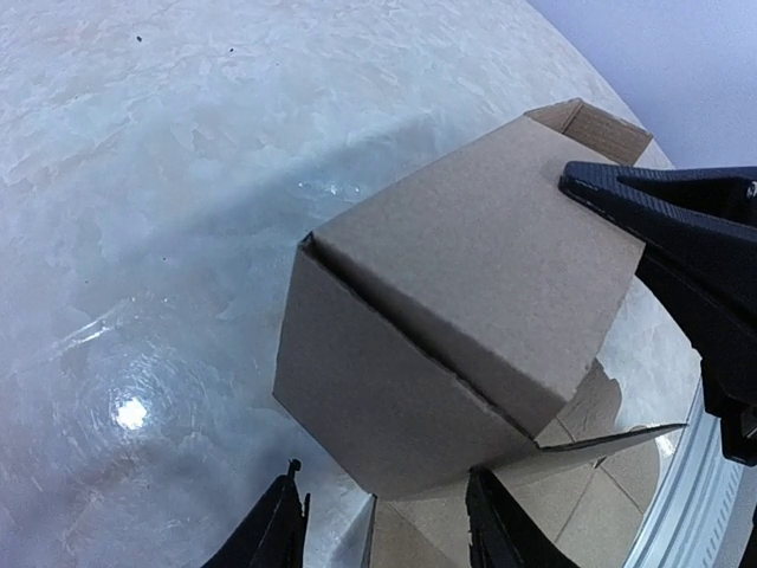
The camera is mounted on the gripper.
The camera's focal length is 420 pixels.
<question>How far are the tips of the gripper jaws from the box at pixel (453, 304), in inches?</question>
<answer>Approximately 2.1 in</answer>
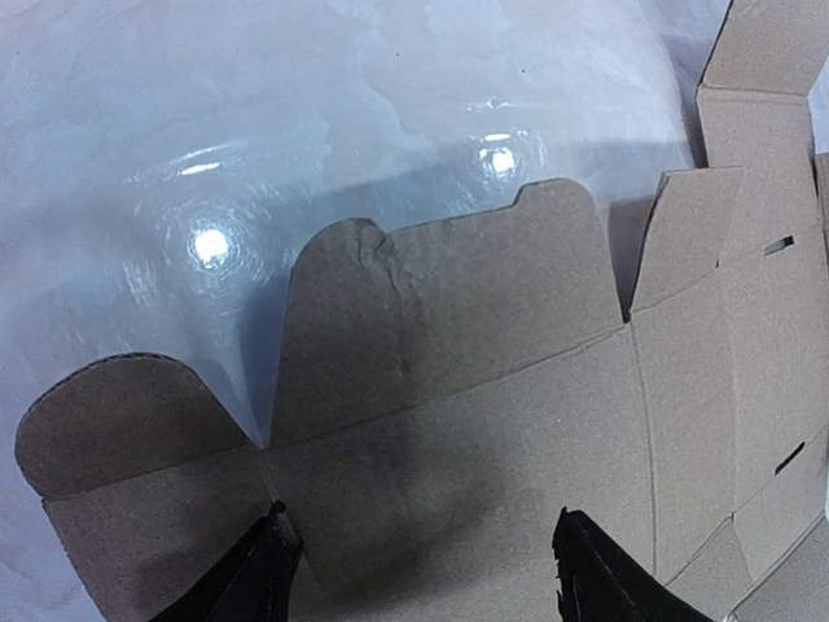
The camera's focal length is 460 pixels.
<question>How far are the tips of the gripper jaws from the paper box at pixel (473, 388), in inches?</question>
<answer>Approximately 1.5 in</answer>
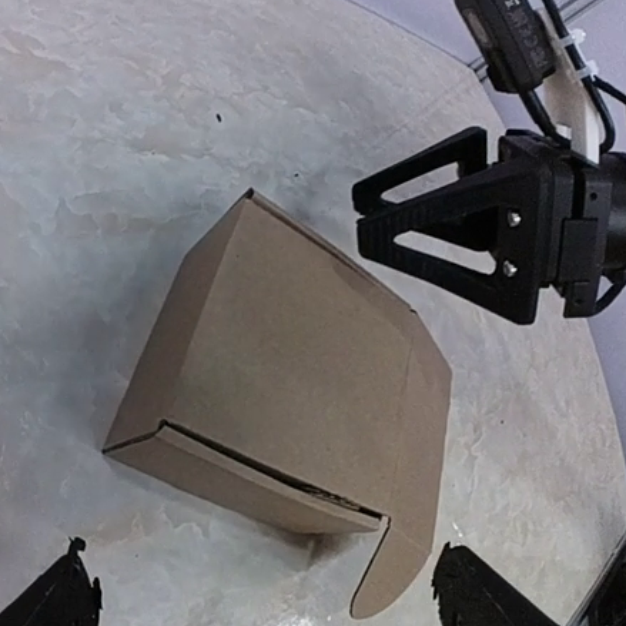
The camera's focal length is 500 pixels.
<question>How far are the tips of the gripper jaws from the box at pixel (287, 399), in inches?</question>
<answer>Approximately 3.5 in</answer>
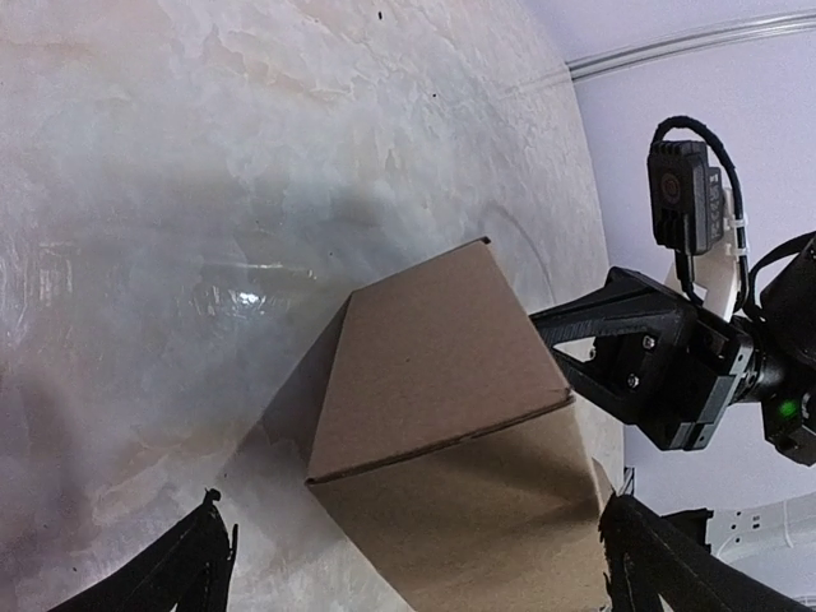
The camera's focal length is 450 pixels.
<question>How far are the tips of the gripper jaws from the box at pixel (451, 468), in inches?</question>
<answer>Approximately 0.7 in</answer>
